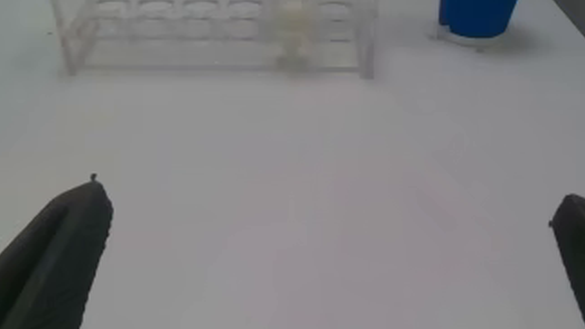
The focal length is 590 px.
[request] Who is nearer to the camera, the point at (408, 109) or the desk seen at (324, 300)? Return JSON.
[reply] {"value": "desk seen at (324, 300)"}
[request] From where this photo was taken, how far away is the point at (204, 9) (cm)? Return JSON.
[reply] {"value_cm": 46.8}
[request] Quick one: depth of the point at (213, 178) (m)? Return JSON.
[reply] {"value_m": 0.360}
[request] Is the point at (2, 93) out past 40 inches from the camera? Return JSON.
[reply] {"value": false}
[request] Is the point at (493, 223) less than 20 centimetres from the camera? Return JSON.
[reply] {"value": false}
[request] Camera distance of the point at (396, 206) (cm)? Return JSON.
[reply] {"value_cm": 34.1}
